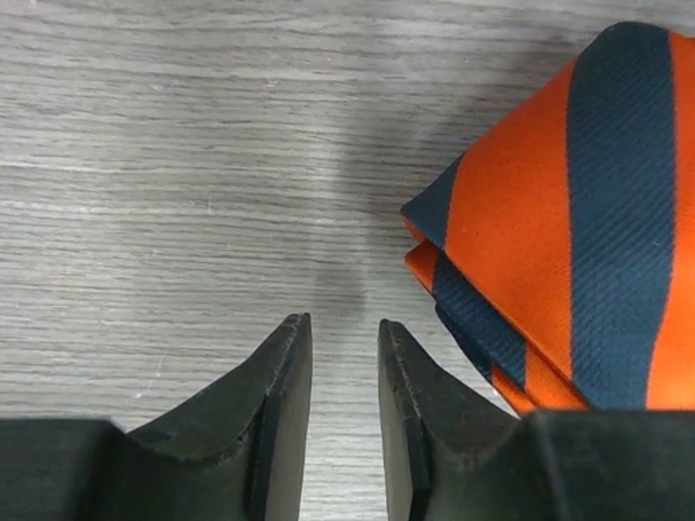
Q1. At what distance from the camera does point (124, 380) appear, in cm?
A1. 16.8 centimetres

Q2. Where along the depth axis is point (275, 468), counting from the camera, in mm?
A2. 79 millimetres

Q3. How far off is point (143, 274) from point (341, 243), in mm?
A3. 55 millimetres

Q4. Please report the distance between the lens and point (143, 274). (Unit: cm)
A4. 15.8 centimetres

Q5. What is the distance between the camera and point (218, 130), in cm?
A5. 14.8 centimetres

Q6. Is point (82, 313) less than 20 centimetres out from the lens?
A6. yes

